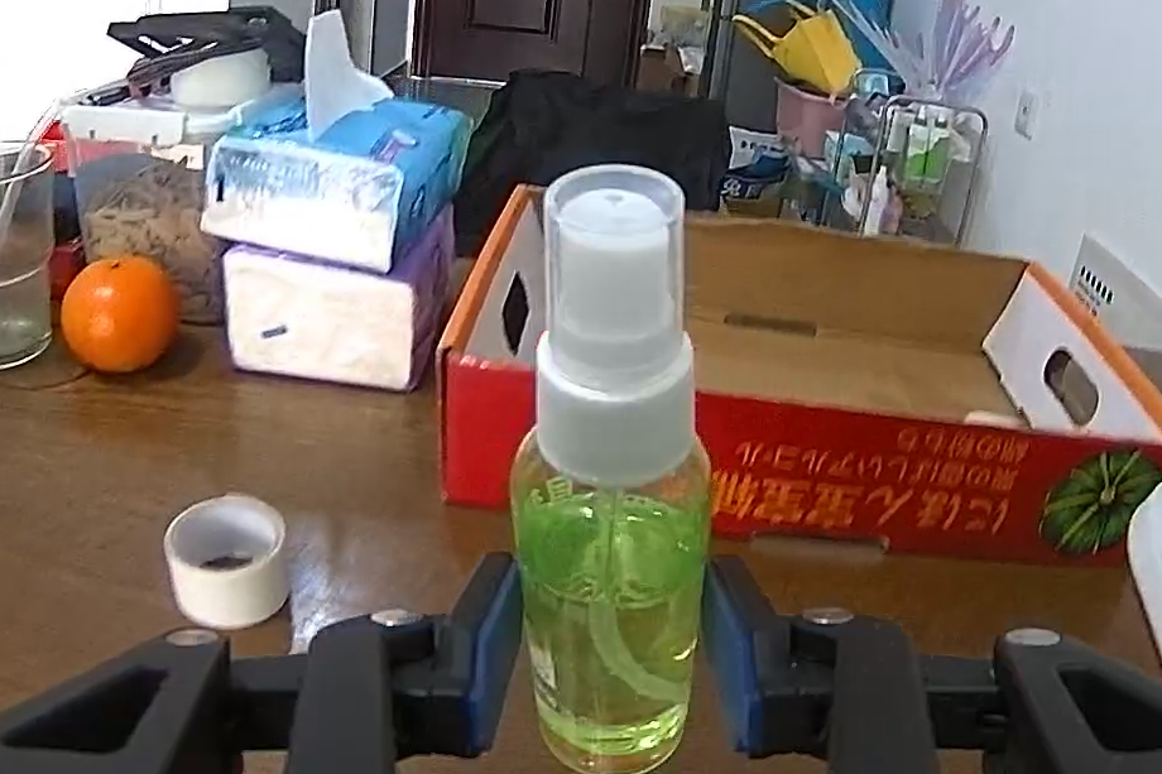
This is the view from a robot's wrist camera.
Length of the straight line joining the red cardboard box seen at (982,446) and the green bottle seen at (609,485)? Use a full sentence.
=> The green bottle seen at (609,485) lies at a distance from the red cardboard box seen at (982,446) of about 279 millimeters.
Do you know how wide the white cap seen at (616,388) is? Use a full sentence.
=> Measured across, the white cap seen at (616,388) comes to 17 millimeters.
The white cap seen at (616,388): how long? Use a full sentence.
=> The maximum extent of the white cap seen at (616,388) is roughly 41 millimeters.
